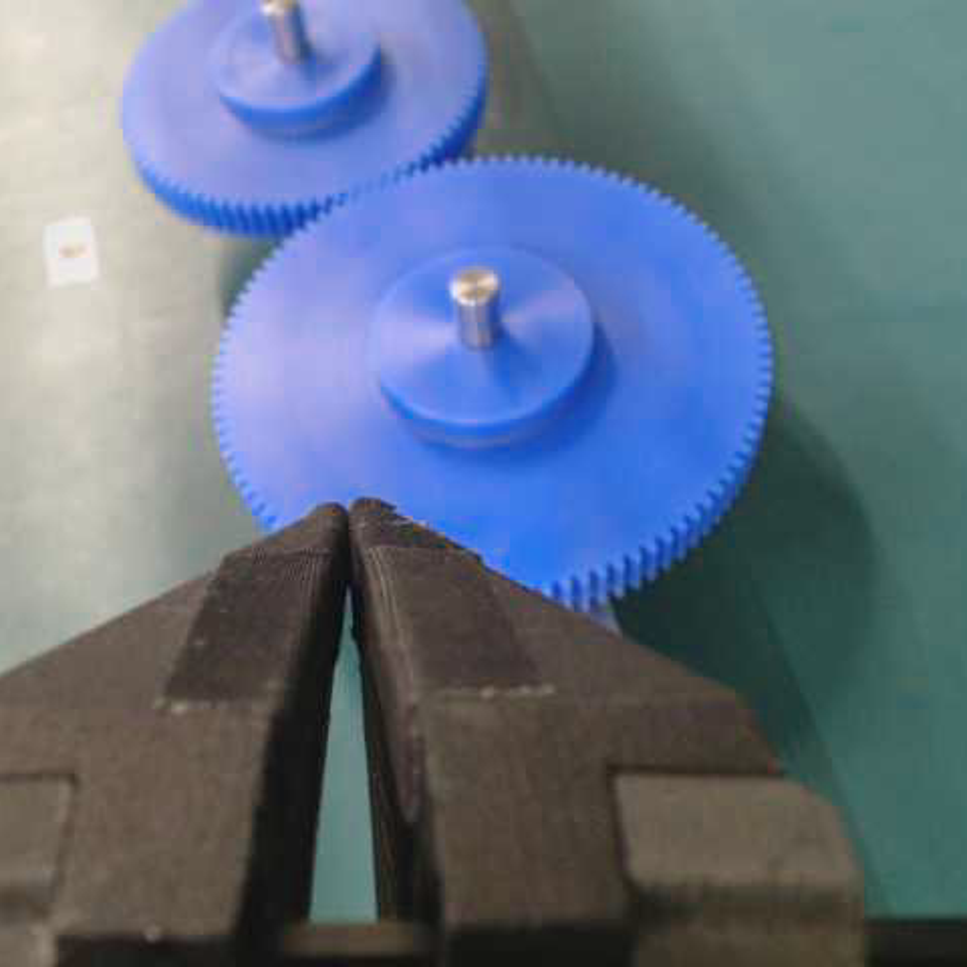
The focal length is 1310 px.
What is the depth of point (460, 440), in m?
0.33
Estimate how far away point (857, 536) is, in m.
0.36
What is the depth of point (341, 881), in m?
0.33
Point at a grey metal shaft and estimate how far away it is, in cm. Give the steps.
Position in the image: (476, 287)
Edges: (475, 268), (475, 347)
Span in pixels = 347 - 268 = 79 px
Real span: about 2.0 cm
Depth = focal length * real span / span in pixels = 1310 * 2.0 / 79 = 33.2 cm
